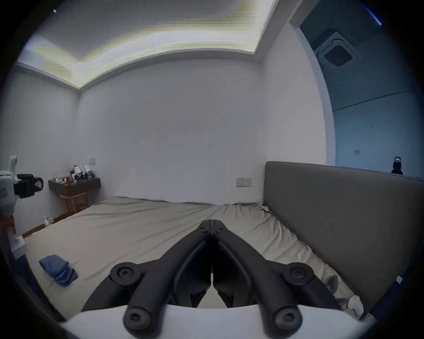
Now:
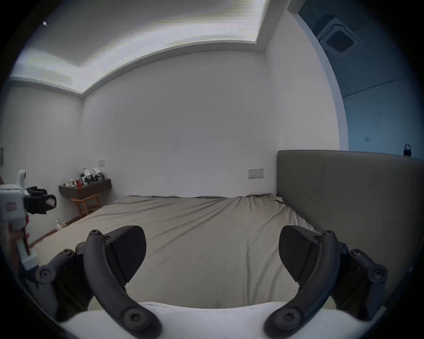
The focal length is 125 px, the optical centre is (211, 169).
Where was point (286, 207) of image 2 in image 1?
[271, 216]
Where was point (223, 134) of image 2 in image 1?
[214, 142]
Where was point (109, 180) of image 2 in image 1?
[99, 179]
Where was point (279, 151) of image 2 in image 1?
[267, 162]
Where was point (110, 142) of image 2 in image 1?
[102, 141]
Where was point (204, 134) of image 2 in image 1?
[195, 141]
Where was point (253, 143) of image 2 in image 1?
[242, 153]
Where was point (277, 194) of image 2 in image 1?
[263, 204]
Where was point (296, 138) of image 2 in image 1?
[284, 150]
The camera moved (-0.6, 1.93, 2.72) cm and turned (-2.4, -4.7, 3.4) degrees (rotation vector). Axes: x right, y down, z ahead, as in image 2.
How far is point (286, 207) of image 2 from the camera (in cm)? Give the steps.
Same point in image 1: (271, 216)
Lens distortion: too large to triangulate
Depth by eye: about 97.6 cm
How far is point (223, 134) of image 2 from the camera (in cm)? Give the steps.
Same point in image 1: (214, 142)
Lens distortion: small
Corrected for the turn = (214, 142) rotated by (2.4, 4.7, -3.4) degrees = (223, 136)
Shift in y = 136 - 134 = 2 px, too small to triangulate
Depth by eye: about 130.7 cm
